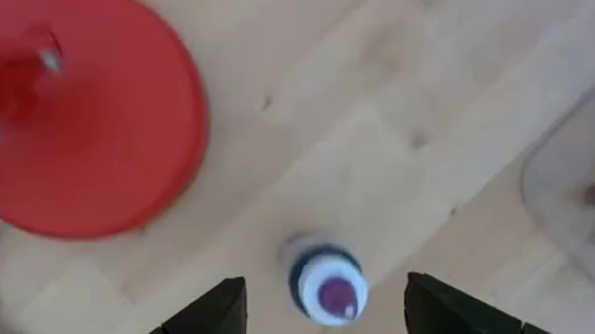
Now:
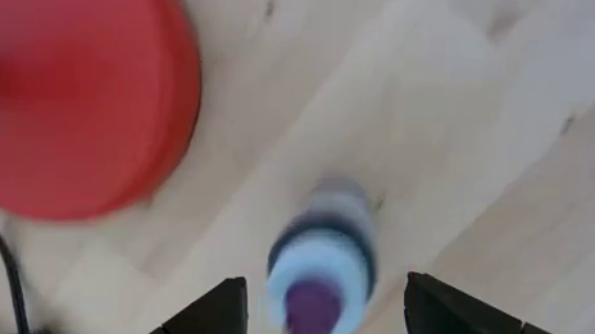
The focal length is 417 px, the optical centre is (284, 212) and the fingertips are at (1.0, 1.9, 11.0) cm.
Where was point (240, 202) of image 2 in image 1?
[223, 241]
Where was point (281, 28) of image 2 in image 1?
[274, 116]
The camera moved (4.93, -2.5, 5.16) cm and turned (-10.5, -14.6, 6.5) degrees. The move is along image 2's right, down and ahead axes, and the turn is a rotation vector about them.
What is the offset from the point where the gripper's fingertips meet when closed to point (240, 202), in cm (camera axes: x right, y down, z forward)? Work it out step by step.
Same point in image 1: (223, 241)
Lens distortion: small
Corrected for the turn = (223, 241) rotated by (10.5, 14.6, -6.5) degrees = (329, 165)
Parallax in x = 329 − 240 = 89 px
Pixels from centre = 329 − 284 = 45 px
Depth = (focal length × move right − pixels from centre × move ahead) / parallax = (417 × 4.93 − 45 × 5.16) / 89 = (2055.81 − 232.2) / 89 = 1823.61 / 89 = 20.5 cm
Right of the camera = (x − centre x) × depth / focal length = (240 − 284) × 20.5 / 417 = -2.2 cm
Down from the camera = (y − centre y) × depth / focal length = (202 − 212) × 20.5 / 417 = -0.5 cm
Offset = (right, down, depth) − fingertips = (-2.2, -0.5, 20.5) − (1.0, 1.9, 11.0) = (-3.2, -2.4, 9.5) cm
If I closed now, would that point be between the fingertips? no
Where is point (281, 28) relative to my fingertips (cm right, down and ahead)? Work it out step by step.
Same point in image 1: (274, 116)
Lens distortion: small
Corrected for the turn = (274, 116) rotated by (10.5, 14.6, -6.5) degrees = (368, 23)
Parallax in x = 368 − 281 = 87 px
Pixels from centre = 368 − 284 = 84 px
Depth = (focal length × move right − pixels from centre × move ahead) / parallax = (417 × 4.93 − 84 × 5.16) / 87 = (2055.81 − 433.44) / 87 = 1622.37 / 87 = 18.6 cm
Right of the camera = (x − centre x) × depth / focal length = (281 − 284) × 18.6 / 417 = -0.1 cm
Down from the camera = (y − centre y) × depth / focal length = (28 − 212) × 18.6 / 417 = -8.2 cm
Offset = (right, down, depth) − fingertips = (-0.1, -8.2, 18.6) − (1.0, 1.9, 11.0) = (-1.1, -10.1, 7.6) cm
If I closed now, would that point be between the fingertips? no
